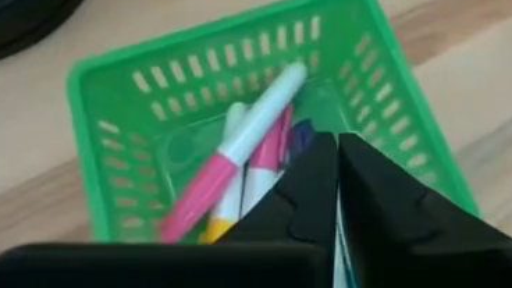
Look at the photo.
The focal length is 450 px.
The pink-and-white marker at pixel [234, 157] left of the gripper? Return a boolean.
True

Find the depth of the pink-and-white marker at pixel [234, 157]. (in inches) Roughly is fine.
It's roughly 7 inches from the lens.

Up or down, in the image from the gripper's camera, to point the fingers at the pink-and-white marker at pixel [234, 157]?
Down, in its own frame.

